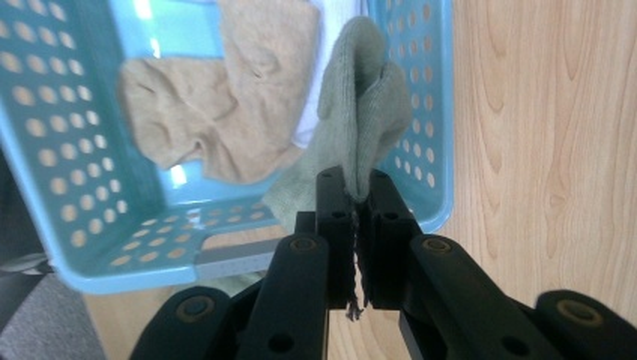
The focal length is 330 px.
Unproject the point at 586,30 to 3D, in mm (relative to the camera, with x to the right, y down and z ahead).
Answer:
(208, -116, 251)

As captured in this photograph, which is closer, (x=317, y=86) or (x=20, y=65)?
(x=20, y=65)

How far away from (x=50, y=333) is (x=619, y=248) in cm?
129.1

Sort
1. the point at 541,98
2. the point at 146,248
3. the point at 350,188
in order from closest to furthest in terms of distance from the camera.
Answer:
the point at 350,188, the point at 146,248, the point at 541,98

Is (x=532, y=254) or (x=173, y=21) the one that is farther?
(x=532, y=254)

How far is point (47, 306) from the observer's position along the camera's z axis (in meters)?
0.910

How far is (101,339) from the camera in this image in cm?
27.0

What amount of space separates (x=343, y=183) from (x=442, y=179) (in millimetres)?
103

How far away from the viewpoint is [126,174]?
0.230 meters

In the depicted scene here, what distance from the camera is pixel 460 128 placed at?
26.0 cm

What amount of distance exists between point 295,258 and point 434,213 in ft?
0.446

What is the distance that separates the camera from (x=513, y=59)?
0.818ft

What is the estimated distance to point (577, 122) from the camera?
273 millimetres

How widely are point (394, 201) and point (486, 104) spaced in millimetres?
214

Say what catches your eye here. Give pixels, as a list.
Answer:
- grey-green sock (361, 113)

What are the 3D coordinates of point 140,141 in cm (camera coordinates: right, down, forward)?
(-11.9, -2.6, 21.9)

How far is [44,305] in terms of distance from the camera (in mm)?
906

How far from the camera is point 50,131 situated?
16.5 cm
